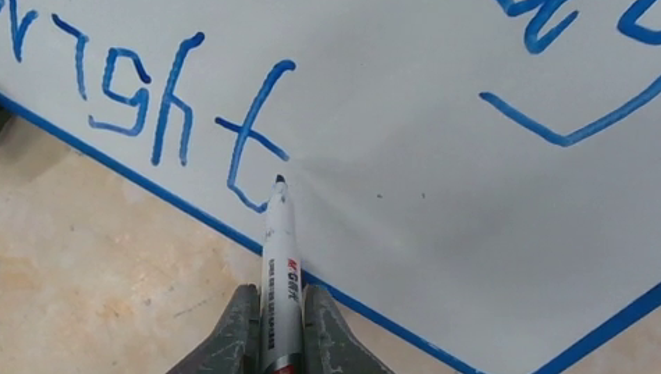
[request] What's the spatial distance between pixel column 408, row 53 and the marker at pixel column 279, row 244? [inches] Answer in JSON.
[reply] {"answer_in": 2.5}
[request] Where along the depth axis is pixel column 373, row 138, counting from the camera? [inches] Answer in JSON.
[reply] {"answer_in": 7.4}
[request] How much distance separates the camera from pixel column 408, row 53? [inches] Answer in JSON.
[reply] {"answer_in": 6.5}
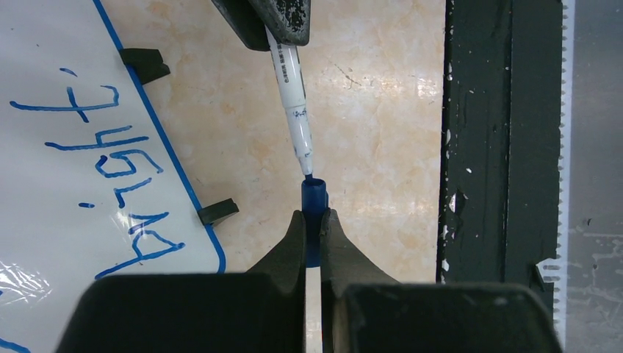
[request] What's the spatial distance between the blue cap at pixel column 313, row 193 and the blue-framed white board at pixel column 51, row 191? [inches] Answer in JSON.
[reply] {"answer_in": 6.9}
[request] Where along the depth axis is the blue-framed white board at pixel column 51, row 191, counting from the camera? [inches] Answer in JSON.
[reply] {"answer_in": 7.8}
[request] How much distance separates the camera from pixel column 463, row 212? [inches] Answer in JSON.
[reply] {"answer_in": 12.2}
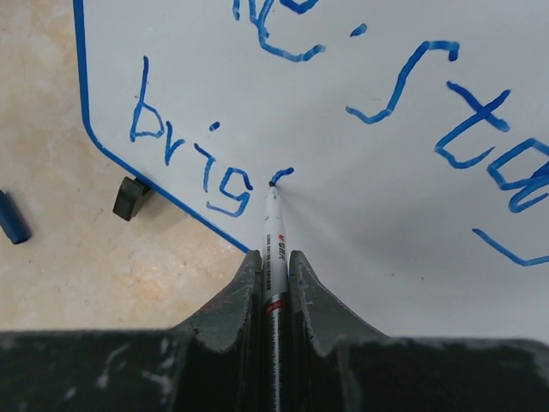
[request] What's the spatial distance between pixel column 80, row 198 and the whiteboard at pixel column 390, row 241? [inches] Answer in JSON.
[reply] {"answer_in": 8.9}
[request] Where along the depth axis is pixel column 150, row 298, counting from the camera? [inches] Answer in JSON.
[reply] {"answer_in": 10.6}
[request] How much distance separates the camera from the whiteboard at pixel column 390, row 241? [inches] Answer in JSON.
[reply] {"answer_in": 7.1}
